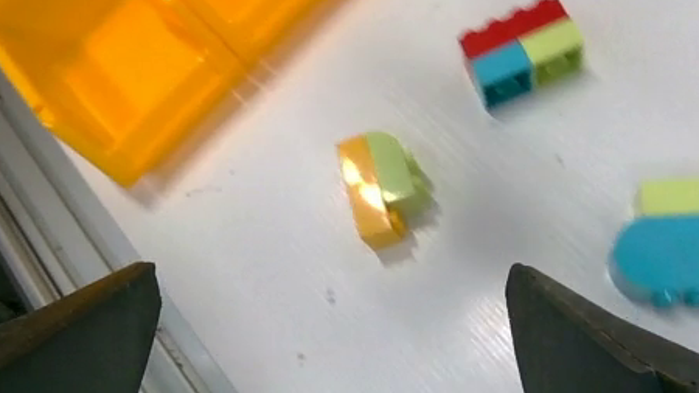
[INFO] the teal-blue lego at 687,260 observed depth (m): 0.296
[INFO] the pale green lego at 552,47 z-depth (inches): 13.9
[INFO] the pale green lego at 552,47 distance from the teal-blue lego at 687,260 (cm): 14.0
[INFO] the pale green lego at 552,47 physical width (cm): 3.0
